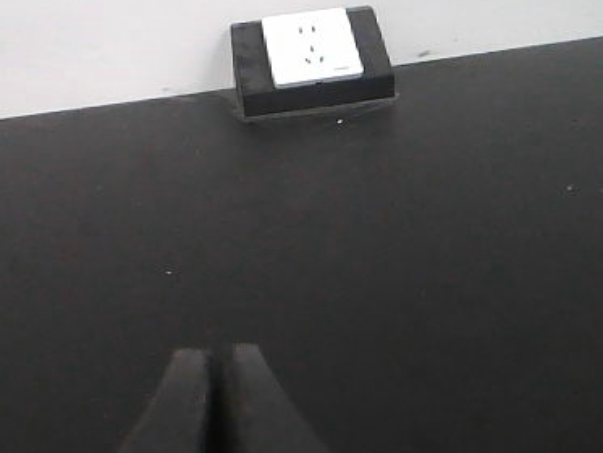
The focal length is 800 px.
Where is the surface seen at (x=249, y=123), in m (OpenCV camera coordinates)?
(-0.049, -0.098, 0.752)

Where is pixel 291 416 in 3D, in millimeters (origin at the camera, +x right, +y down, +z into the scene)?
(-1, 22, 94)

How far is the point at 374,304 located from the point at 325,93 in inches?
12.75

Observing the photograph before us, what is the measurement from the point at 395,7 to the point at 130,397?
54.9 centimetres

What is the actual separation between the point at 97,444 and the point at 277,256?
0.191 m

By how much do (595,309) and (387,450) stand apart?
0.164 meters

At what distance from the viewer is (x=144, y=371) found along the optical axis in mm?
448

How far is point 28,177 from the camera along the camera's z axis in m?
0.678

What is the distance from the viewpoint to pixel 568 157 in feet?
2.115

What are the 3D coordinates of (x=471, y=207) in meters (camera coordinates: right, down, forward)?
(0.120, -0.014, 0.587)

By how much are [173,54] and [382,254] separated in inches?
15.19

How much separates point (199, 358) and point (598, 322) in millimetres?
394

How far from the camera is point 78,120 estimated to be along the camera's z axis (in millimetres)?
787

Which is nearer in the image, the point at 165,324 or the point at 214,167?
the point at 165,324

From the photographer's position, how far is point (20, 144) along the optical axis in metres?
0.741

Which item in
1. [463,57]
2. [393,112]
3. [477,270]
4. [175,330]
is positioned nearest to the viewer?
[175,330]

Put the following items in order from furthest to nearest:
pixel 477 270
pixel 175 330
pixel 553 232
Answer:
pixel 553 232
pixel 477 270
pixel 175 330

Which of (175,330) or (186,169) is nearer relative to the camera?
(175,330)

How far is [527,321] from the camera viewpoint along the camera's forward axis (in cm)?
47.2

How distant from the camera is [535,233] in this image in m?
0.551

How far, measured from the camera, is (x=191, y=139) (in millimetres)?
726

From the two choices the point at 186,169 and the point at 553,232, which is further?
the point at 186,169

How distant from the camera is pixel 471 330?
467 millimetres
